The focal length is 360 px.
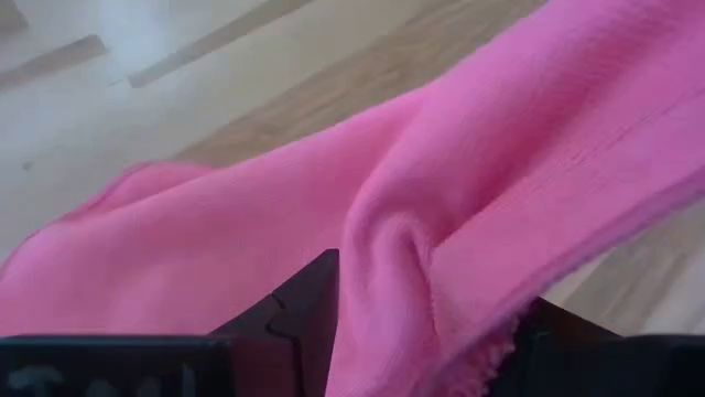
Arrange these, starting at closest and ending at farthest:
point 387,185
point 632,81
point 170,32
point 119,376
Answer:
point 119,376, point 632,81, point 387,185, point 170,32

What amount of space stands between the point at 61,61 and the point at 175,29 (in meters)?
0.060

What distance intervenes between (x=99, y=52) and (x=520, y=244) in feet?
0.738

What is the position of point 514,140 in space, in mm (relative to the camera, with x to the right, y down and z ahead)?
(44, -16, 97)

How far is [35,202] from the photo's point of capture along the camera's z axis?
16.4cm

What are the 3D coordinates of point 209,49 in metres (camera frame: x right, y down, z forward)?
(-0.081, -0.085, 0.199)

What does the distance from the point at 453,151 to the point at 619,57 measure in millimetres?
45

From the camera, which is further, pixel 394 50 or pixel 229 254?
pixel 394 50

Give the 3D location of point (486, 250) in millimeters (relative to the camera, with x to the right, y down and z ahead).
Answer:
(32, 12, 86)

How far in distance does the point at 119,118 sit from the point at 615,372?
0.214 metres

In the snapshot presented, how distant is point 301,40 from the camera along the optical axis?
0.208 metres

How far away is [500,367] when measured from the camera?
0.221 feet

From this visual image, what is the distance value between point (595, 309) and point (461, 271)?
139 millimetres

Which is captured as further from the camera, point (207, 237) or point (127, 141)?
point (127, 141)

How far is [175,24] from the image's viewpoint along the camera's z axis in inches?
7.92

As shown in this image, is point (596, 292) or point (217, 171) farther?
point (596, 292)

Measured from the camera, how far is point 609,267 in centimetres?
18.8

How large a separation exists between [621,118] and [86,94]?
22.7cm

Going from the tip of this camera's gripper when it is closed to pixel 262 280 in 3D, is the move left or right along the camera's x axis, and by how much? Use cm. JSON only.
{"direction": "left", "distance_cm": 5.0}

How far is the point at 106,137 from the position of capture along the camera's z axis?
6.96 inches

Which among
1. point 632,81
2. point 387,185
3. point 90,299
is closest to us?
point 632,81

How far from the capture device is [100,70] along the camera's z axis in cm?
18.7

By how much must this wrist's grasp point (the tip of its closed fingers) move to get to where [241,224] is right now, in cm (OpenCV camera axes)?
(-5.9, -0.8, 4.6)

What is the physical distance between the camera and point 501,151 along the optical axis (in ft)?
0.324

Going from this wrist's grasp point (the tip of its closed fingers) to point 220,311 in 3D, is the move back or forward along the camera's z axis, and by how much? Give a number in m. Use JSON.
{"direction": "forward", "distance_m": 0.039}

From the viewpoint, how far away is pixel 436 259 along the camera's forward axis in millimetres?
99

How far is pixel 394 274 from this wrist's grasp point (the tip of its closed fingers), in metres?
0.007
